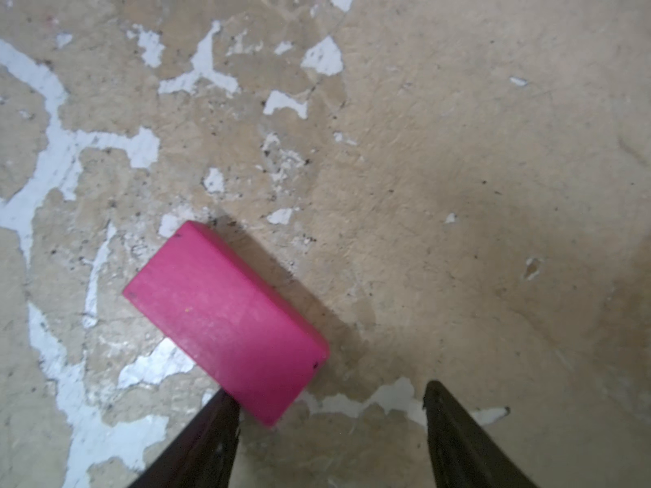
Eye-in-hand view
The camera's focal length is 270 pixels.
1. From the camera, how far is the spot at (32, 367)?
1) 35.2 centimetres 2) 18.3 centimetres 3) 67.7 centimetres 4) 9.6 centimetres
4
2. ok so the spot at (454, 57) and the magenta block at (226, 320), which one is further away from the camera in this shot
1) the magenta block at (226, 320) 2) the spot at (454, 57)
2
3. Find the depth of the chipped table at (490, 169).
1) 10.7 centimetres 2) 23.0 centimetres
1
4. Where along the depth axis is the spot at (625, 153), counting from the camera?
1) 11.1 centimetres 2) 5.7 centimetres
1
5. Is the gap between the camera and the spot at (458, 224) smaller than 20 centimetres?
1) Yes 2) No
1
6. Find the distance between the magenta block at (226, 320) and the chipped table at (490, 169).
1) 20.7 centimetres 2) 5.8 centimetres 3) 11.0 centimetres
3
7. Estimate depth: the spot at (256, 89).
1) 2.8 centimetres 2) 6.7 centimetres 3) 10.2 centimetres 4) 4.3 centimetres
3
